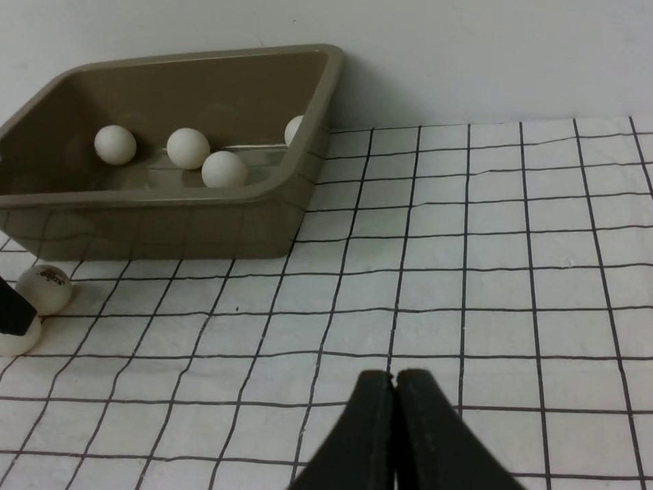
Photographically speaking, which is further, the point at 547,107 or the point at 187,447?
the point at 547,107

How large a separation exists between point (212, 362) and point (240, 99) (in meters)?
0.28

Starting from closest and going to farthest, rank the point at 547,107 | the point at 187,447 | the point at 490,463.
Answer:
the point at 490,463 < the point at 187,447 < the point at 547,107

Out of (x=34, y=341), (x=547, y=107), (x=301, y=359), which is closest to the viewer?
(x=301, y=359)

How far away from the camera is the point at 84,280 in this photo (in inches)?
21.41

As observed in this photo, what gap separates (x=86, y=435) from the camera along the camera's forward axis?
0.42m

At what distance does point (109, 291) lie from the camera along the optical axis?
0.53 metres

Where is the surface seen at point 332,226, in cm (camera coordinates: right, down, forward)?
(0.6, -1.5, 52.6)

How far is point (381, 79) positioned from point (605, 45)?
0.20 meters

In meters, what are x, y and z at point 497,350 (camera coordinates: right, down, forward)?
(0.111, 0.068, 0.393)

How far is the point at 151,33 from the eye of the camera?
24.46 inches

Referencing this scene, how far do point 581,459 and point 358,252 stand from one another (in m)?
0.23

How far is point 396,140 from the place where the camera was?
604mm

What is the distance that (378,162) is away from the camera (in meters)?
0.58

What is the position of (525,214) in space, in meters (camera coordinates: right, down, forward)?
(0.159, -0.025, 0.485)

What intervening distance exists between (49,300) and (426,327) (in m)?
0.29

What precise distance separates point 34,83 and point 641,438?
2.227ft

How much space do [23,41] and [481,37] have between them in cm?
46.6

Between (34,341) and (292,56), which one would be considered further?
(292,56)

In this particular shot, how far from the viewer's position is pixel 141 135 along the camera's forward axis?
0.67 metres

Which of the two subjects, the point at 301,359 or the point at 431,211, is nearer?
the point at 301,359

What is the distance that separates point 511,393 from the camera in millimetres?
366

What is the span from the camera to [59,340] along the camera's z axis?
495mm
